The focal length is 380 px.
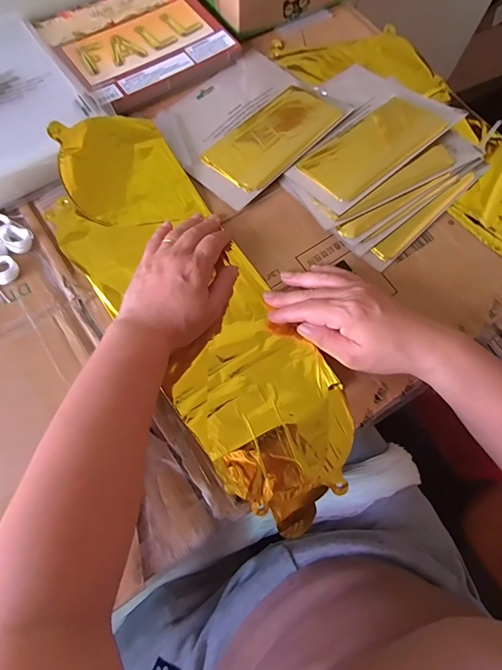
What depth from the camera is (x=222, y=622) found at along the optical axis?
1.309 ft

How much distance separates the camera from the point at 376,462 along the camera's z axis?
50.3 cm

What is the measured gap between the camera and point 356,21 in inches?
20.77

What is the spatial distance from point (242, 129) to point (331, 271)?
0.205m

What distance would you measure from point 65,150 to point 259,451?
0.345 m

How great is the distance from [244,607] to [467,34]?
140.8 cm

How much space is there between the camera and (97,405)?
0.267 meters

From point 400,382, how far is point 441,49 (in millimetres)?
1147

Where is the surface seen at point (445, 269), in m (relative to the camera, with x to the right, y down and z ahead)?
(0.207, -0.070, 0.411)

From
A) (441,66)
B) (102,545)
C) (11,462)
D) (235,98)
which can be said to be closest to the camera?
(102,545)

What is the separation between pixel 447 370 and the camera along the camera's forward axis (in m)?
0.312

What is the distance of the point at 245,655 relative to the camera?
355mm

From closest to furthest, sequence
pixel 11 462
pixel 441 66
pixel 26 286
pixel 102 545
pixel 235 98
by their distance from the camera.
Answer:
pixel 102 545, pixel 11 462, pixel 26 286, pixel 235 98, pixel 441 66

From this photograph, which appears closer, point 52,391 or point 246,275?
point 52,391

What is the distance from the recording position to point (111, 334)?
0.309 metres

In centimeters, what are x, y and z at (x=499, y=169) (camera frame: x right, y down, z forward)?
(28.5, -19.1, 44.3)

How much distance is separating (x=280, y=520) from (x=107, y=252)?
0.304 m

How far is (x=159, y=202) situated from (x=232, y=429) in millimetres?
250

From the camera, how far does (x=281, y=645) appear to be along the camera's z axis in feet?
1.113

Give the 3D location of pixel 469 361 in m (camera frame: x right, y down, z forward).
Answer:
(0.179, 0.022, 0.316)

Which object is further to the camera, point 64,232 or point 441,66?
point 441,66

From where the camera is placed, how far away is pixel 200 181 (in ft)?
1.384

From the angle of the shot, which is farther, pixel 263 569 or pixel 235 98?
pixel 235 98
